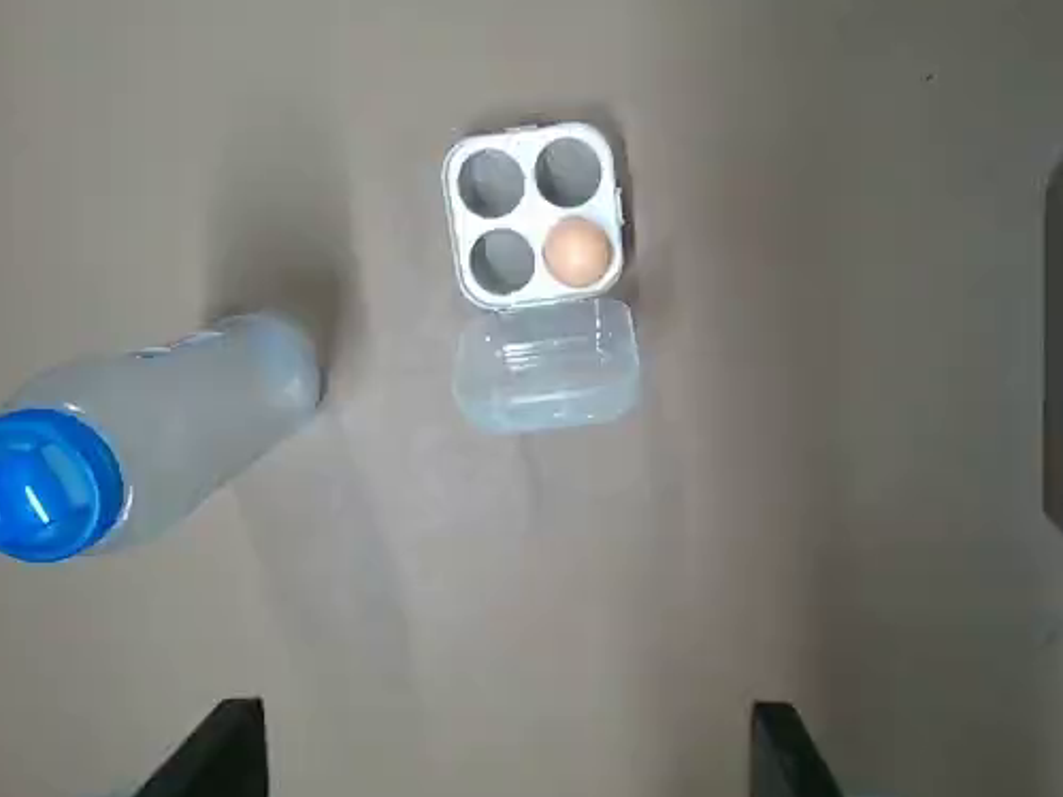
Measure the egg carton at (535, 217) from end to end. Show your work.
Actual size: about 10.3 cm
Endpoints: (523, 129), (548, 304)
Size in pixels = sqrt((548 - 523)^2 + (304 - 129)^2) = 177 px
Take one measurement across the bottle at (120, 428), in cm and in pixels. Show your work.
Actual size: about 8.3 cm
Endpoints: (101, 359), (152, 537)
Size in pixels = sqrt((152 - 101)^2 + (537 - 359)^2) = 185 px
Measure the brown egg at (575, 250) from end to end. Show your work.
Actual size: about 4.0 cm
Endpoints: (553, 228), (602, 276)
Size in pixels = sqrt((602 - 553)^2 + (276 - 228)^2) = 69 px
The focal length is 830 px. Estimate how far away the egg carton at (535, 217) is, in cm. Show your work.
Distance from the camera = focal length * actual size / size in pixels = 830 * 10.3 / 177 = 48.3 cm
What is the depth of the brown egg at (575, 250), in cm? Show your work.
Distance from the camera = focal length * actual size / size in pixels = 830 * 4.0 / 69 = 48.1 cm
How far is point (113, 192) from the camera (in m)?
0.532
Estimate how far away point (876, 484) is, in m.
0.566
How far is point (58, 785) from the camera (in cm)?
64.7
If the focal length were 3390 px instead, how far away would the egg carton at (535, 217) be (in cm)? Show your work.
Distance from the camera = focal length * actual size / size in pixels = 3390 * 10.3 / 177 = 197.3 cm
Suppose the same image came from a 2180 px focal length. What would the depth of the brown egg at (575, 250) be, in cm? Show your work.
Distance from the camera = focal length * actual size / size in pixels = 2180 * 4.0 / 69 = 126.4 cm
